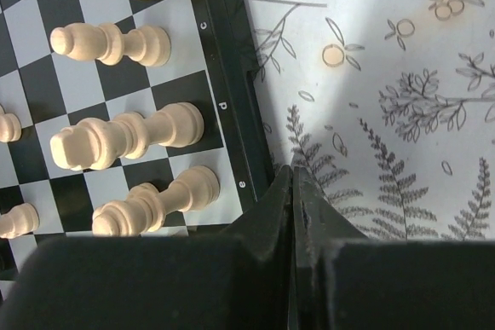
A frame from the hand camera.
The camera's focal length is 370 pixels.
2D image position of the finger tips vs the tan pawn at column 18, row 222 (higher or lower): higher
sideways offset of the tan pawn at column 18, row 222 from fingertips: 164 mm to the left
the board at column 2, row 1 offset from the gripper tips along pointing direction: 101 mm
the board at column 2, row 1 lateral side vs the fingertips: left
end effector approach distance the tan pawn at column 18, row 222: 14 mm
